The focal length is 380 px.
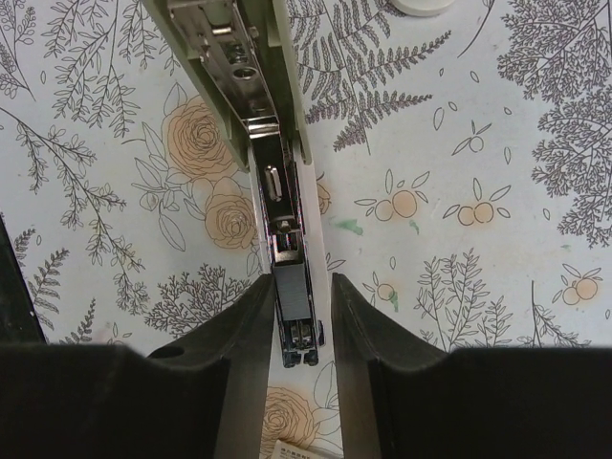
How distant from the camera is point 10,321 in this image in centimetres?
19.8

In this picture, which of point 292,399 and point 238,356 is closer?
point 238,356

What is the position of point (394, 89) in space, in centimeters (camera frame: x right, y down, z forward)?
(4.0, -6.5, 16.9)

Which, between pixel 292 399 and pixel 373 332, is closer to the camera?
pixel 373 332

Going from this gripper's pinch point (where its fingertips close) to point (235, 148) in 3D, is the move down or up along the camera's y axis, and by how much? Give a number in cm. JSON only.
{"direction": "up", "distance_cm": 4.8}

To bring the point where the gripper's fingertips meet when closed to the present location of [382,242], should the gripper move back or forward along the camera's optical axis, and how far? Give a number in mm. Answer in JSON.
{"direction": "forward", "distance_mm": 28}

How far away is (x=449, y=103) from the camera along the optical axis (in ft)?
0.550

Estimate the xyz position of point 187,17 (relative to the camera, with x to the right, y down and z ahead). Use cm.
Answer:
(-2.4, -4.5, 7.7)

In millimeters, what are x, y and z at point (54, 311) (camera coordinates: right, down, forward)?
(-131, 40, 193)

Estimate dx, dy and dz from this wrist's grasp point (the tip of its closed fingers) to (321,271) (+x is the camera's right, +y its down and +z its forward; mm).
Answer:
(9, -1, 30)

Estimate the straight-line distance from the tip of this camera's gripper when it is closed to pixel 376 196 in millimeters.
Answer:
56

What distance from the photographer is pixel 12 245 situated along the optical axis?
19.0cm

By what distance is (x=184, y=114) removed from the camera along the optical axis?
6.92 inches

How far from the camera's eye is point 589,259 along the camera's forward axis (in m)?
0.172

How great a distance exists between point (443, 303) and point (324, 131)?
0.099m

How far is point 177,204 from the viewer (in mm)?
182

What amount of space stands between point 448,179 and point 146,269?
0.497 feet

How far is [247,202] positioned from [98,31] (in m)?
0.106

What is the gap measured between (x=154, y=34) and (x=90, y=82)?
3.8 cm

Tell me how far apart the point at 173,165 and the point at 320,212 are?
74 mm

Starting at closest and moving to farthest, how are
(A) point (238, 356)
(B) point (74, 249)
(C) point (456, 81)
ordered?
1. (A) point (238, 356)
2. (C) point (456, 81)
3. (B) point (74, 249)

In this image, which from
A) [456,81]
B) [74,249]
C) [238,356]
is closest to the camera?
[238,356]

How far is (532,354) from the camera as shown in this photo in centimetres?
3.3

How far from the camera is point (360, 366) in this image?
0.224ft

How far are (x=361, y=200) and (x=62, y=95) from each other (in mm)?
152

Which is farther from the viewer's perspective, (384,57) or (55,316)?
(55,316)

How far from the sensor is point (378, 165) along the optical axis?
173 millimetres
